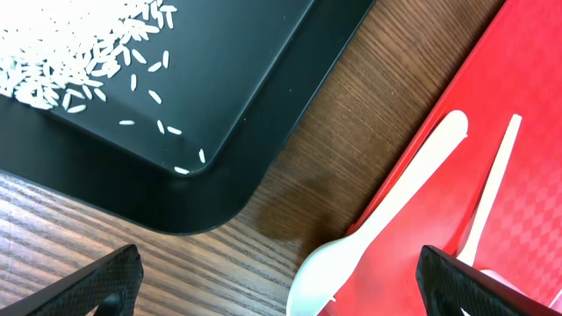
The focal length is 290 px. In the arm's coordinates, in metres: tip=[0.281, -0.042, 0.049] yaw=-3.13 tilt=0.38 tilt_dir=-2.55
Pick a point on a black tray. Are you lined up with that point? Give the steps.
Black tray: pixel (54, 154)
Going straight down, the gripper lands at: (243, 193)
Gap right in the picture: about -0.074 m
Gap up in the picture: about 0.032 m
Picture right, in the arm's axes = (cos(yaw), sin(yaw)) = (cos(-3.13), sin(-3.13)) = (-1.000, -0.012)
Picture up, in the arm's axes = (-sin(yaw), cos(yaw)) = (0.012, -1.000)
Move = gap right * picture right + gap up * picture up = -0.074 * (-1.000, -0.012) + 0.032 * (0.012, -1.000) = (0.074, -0.031) m
Target = tip + move = (0.281, -0.042) + (0.074, -0.031) = (0.355, -0.073) m
Distance to move = sqrt(0.074^2 + (-0.031)^2) = 0.080 m
Lined up (within 0.02 m)? 0.080 >= 0.02, so no
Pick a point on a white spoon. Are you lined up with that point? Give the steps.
White spoon: pixel (327, 269)
Going straight down, the gripper lands at: (243, 193)
Gap right in the picture: about 0.038 m
Gap up in the picture: about -0.036 m
Picture right, in the arm's axes = (cos(yaw), sin(yaw)) = (cos(-3.13), sin(-3.13)) = (-1.000, -0.012)
Picture up, in the arm's axes = (-sin(yaw), cos(yaw)) = (0.012, -1.000)
Move = gap right * picture right + gap up * picture up = 0.038 * (-1.000, -0.012) + (-0.036) * (0.012, -1.000) = (-0.038, 0.036) m
Target = tip + move = (0.281, -0.042) + (-0.038, 0.036) = (0.243, -0.006) m
Distance to move = sqrt((-0.038)^2 + 0.036^2) = 0.052 m
Lined up (within 0.02 m)? 0.052 >= 0.02, so no
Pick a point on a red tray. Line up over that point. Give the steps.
Red tray: pixel (506, 83)
Going straight down, the gripper lands at: (243, 193)
Gap right in the picture: about 0.177 m
Gap up in the picture: about 0.060 m
Picture right, in the arm's axes = (cos(yaw), sin(yaw)) = (cos(-3.13), sin(-3.13)) = (-1.000, -0.012)
Picture up, in the arm's axes = (-sin(yaw), cos(yaw)) = (0.012, -1.000)
Move = gap right * picture right + gap up * picture up = 0.177 * (-1.000, -0.012) + 0.060 * (0.012, -1.000) = (-0.176, -0.062) m
Target = tip + move = (0.281, -0.042) + (-0.176, -0.062) = (0.105, -0.104) m
Distance to move = sqrt((-0.176)^2 + (-0.062)^2) = 0.187 m
Lined up before moving (within 0.02 m)? 0.187 >= 0.02, so no
